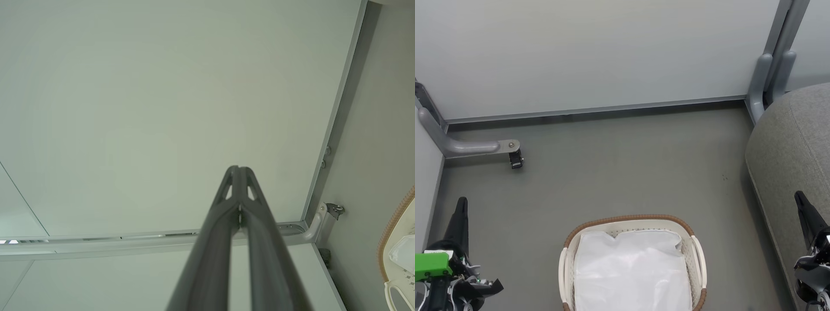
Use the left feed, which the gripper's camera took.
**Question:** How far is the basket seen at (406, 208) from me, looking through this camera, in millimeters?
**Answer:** Around 345 millimeters

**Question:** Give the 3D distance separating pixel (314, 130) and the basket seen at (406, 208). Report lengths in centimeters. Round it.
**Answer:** Around 42 centimeters

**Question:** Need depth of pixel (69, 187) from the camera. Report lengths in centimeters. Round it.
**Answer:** Around 84 centimeters

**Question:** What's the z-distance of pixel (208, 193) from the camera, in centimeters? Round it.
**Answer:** Around 87 centimeters

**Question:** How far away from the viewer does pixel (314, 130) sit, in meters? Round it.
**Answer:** Around 0.72 meters

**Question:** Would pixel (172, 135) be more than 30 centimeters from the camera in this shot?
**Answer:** Yes

